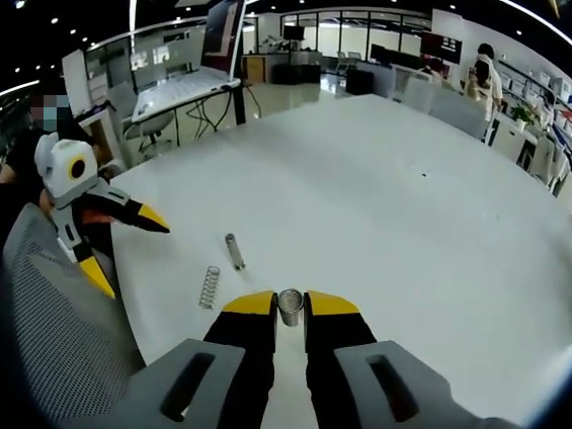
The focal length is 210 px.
Now determine: the spot at (275,28) or the spot at (276,99), which is farther from the camera? -> the spot at (275,28)
The spot at (251,48) — depth, in feet? -> 13.6 feet
Which is farther out, the spot at (184,39) or the spot at (234,292)? -> the spot at (184,39)
Please tell me the depth of the spot at (252,58) as seen from the camera. Report lengths in feet. -> 12.2 feet
What's the depth of the spot at (202,276) in this frame, in feet? -> 0.8 feet
how far is the spot at (251,48) from the spot at (276,99) in real life
Report lengths in feet. -> 8.5 feet
Now find how far the spot at (184,39) is from the spot at (202,276). Report lengths in feet. -> 19.2 feet
